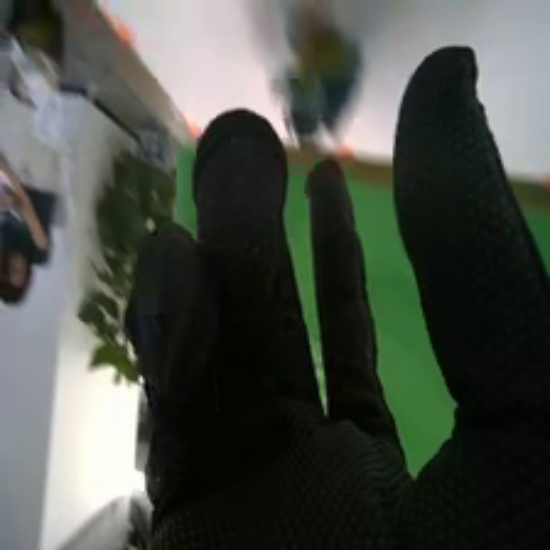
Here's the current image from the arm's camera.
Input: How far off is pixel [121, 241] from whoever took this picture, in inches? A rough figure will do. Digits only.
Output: 102
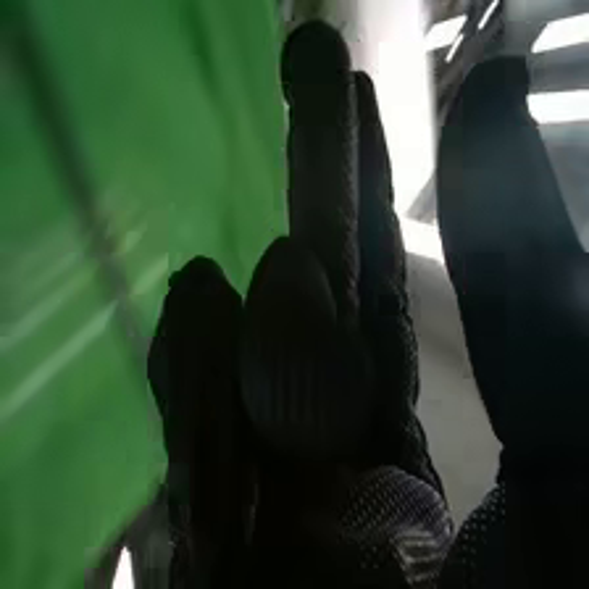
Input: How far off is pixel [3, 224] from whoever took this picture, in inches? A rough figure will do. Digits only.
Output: 33
